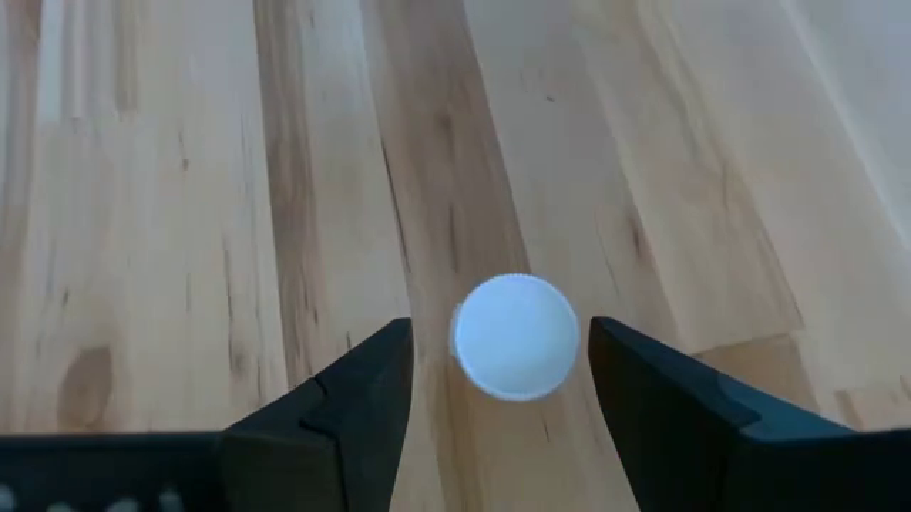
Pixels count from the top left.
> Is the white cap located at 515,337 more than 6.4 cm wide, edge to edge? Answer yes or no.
no
